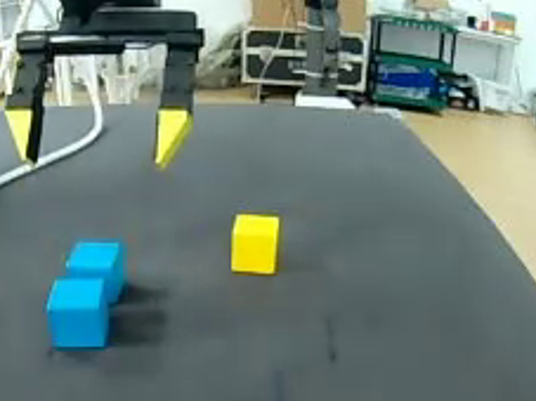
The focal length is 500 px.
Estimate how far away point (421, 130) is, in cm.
316.6
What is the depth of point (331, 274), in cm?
34.5
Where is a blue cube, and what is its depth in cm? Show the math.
Pixel: (76, 300)
Edges: (77, 279), (77, 347)
Size in pixels = 347 − 279 = 68 px
True size ≈ 4.0 cm
Depth = focal length × true size / size in pixels = 500 × 4.0 / 68 = 29.4 cm
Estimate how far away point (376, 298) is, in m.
0.320
